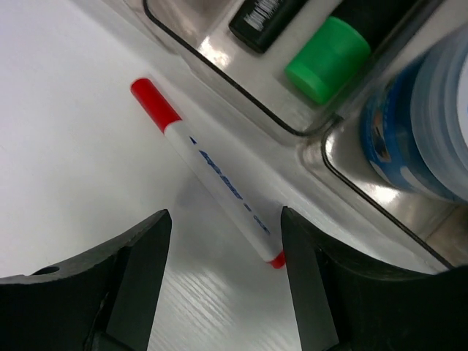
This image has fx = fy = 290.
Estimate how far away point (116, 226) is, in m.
0.17
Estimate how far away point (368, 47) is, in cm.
13.0
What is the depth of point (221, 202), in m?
0.15
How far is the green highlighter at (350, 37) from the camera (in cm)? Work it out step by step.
Physical span ~ 2.6 cm
Opposite edges: (328, 19), (370, 54)
Span in the image = sqrt((370 - 328)**2 + (54 - 19)**2) = 55 px
Depth = focal length * physical span / span in the image = 290 * 2.6 / 55 = 13.7 cm
